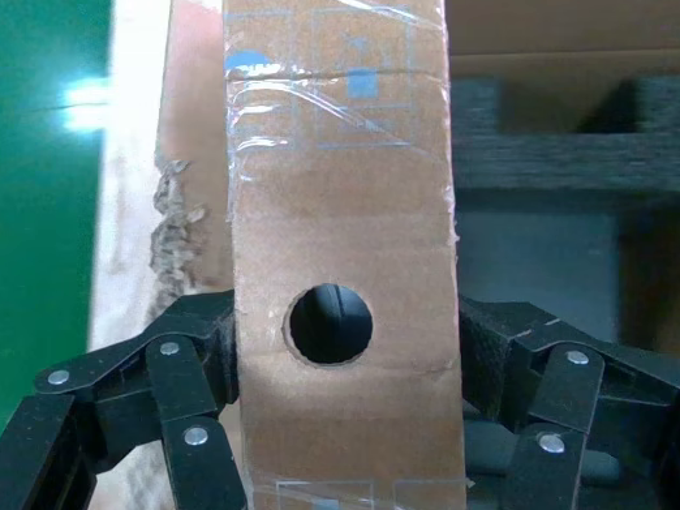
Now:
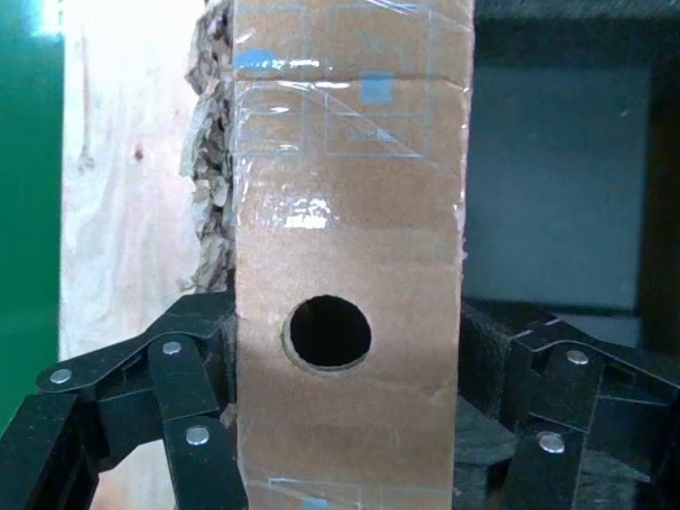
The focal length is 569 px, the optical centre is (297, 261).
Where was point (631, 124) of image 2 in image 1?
[600, 260]
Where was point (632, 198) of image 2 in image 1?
[606, 323]
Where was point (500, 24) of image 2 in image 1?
[487, 190]
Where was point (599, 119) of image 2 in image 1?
[574, 255]
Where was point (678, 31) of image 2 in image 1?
[628, 197]
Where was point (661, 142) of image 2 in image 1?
[627, 275]
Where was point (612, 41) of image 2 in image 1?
[577, 200]
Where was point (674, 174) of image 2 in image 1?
[640, 301]
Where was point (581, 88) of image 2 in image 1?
[557, 229]
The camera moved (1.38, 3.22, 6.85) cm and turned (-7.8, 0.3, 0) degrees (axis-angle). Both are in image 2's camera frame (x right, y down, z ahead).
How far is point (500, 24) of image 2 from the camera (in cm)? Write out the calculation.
Match in image 1: (487, 190)
Lens distortion: small
Corrected for the turn = (487, 190) rotated by (7.8, -0.3, 0) degrees = (489, 110)
Shift in y = 110 - 24 = 86 px
Pixels from centre = 110 - 261 = -151 px
Depth = (focal length * move down - pixels from centre * move ahead) / shift = (569 * 3.22 - (-151) * 6.85) / 86 = (1832.18 - (-1034.35)) / 86 = 2866.53 / 86 = 33.3 cm
